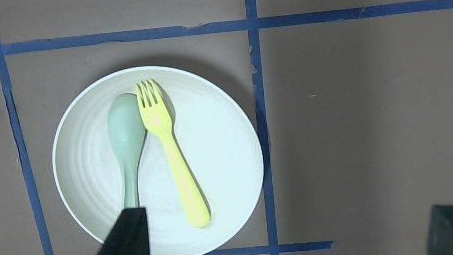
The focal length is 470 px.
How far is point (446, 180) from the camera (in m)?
0.469
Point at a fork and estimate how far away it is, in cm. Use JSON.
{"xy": [173, 156], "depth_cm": 45.0}
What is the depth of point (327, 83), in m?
0.443
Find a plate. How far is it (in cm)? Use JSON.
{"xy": [227, 156], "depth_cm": 46.3}
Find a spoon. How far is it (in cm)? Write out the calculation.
Position in the image: (125, 142)
Endpoints: (114, 153), (143, 147)
Size in pixels = √((143 − 114)² + (153 − 147)²) = 30 px
Actual size ≈ 2.8 cm
Distance = focal length × actual size / size in pixels = 470 × 2.8 / 30 = 43.9 cm
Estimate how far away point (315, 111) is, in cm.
45.1
